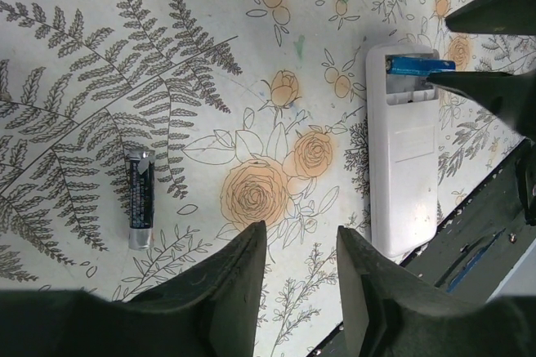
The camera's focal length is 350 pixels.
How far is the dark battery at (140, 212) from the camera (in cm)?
14.7
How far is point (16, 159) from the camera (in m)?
0.125
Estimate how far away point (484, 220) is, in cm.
32.2
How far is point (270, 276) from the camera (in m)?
0.199
